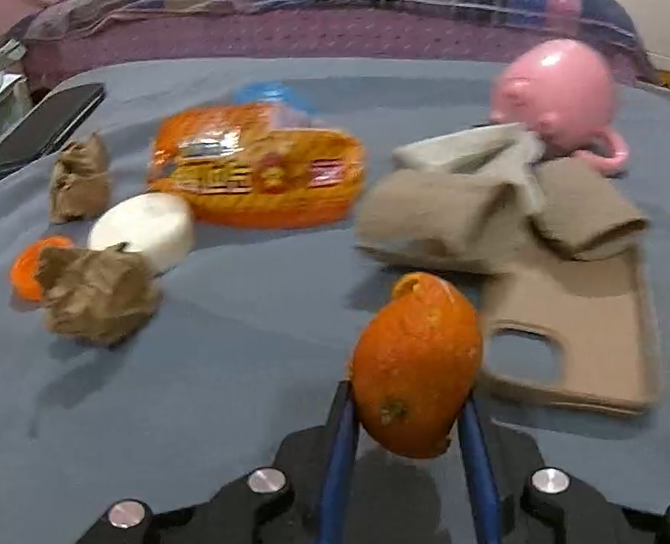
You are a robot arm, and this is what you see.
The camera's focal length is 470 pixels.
I'd like the distance from the camera to point 428,425.

Point 428,425 sits about 10.3 cm away.

How far is point 638,203 away from point 650,270?

My estimate is 6.5 cm.

In terms of distance to the camera, which is greater: point 38,100 or point 650,270?

Point 38,100, it's more distant.

Distance from camera to point 70,345: does it exceed 40 cm? Yes or no?

No

I'd like the distance from the camera to point 638,203.

The camera is 24.1 cm from point 638,203.

What's the distance to point 493,108 from the camera position?

29.2 cm from the camera.

For the log: distance between point 493,108 and point 428,425?

Looks like 25.3 cm.

